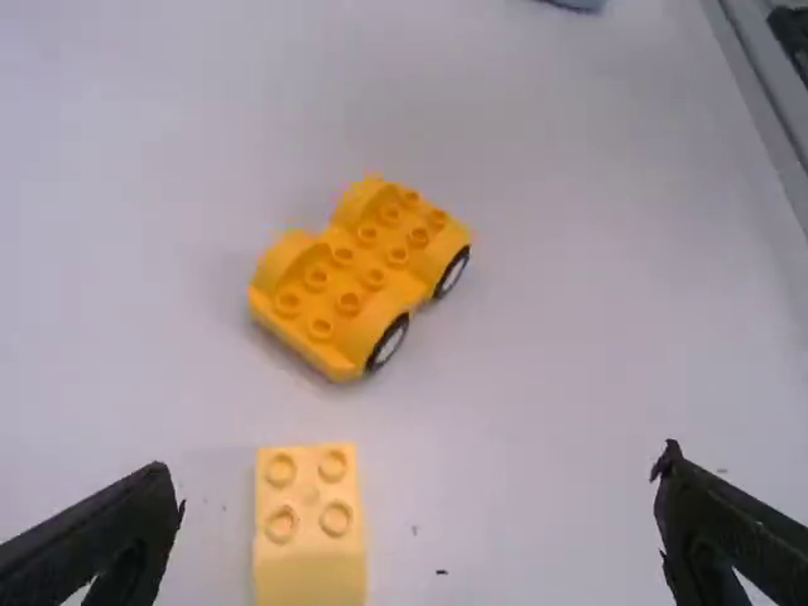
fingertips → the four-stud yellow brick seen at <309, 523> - 7 centimetres.
